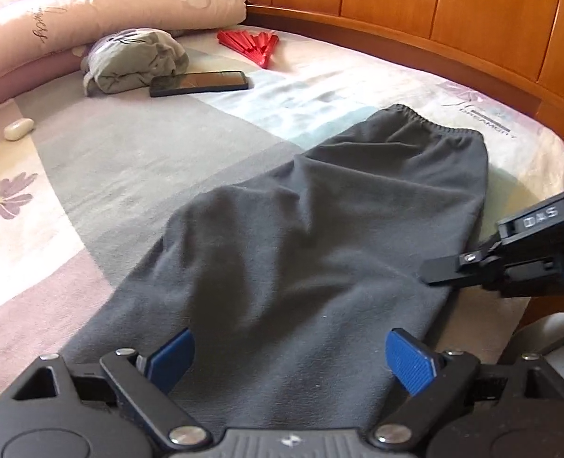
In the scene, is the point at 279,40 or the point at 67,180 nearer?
the point at 67,180

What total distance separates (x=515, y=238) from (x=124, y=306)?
0.769ft

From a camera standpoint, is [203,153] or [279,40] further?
[279,40]

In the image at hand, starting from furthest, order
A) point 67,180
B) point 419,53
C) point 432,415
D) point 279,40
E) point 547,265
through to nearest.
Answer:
point 279,40
point 419,53
point 67,180
point 547,265
point 432,415

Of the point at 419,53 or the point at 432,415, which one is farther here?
the point at 419,53

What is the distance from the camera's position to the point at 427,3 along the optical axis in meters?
0.61

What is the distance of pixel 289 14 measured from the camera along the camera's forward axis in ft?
2.83

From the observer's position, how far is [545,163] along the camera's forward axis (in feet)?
1.34

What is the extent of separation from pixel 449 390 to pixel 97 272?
24.9 cm

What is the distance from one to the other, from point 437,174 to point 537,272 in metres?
0.16

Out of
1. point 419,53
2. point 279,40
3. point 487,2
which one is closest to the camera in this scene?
point 487,2

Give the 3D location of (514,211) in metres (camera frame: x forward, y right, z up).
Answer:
(0.318, 0.250, 0.023)

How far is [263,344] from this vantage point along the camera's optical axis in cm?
19.2

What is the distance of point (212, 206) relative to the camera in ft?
0.84

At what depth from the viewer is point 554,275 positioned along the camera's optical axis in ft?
0.64

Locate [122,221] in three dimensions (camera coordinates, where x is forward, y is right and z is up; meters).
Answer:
(0.283, -0.139, 0.008)

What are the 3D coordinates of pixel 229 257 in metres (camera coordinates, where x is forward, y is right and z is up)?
(0.229, -0.035, -0.019)

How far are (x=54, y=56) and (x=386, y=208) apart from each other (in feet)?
2.53

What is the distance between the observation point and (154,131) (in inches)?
16.05

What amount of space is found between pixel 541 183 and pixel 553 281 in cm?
24.1

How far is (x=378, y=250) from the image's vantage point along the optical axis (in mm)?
260

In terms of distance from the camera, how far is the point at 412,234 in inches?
10.83

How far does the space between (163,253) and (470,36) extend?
72.8cm
